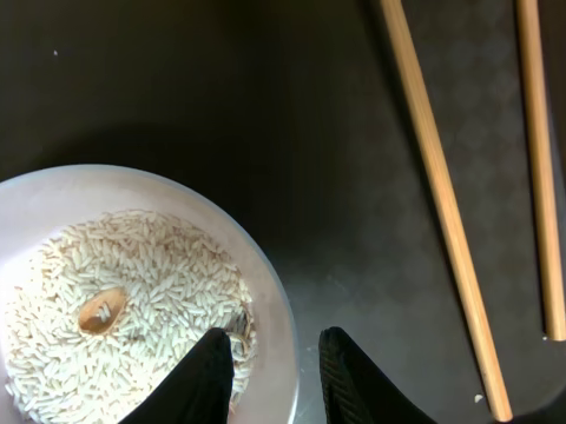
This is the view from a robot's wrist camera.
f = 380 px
[request] How far is point (59, 75) from me, looking through this camera (m)? Number only.
[reply] 0.149
[request] Tell me the distance from the viewpoint to point (322, 319). Use m. Number only.
[reply] 0.162
[request] Point (322, 319) is how far from point (59, 75) (m)? Number only.
[reply] 0.146
[request] Between point (85, 399) and point (238, 55), how far is it (m)? Number only.
[reply] 0.145
[request] Depth of point (85, 399) from the viewer (m)? Number only.
[reply] 0.136
[request] Depth order question: does point (451, 322) come after point (263, 317) going away from the camera? Reply YES or NO.
[reply] YES
[request] Length of the straight line joining point (451, 322) and point (169, 45) (m)? Number only.
[reply] 0.167
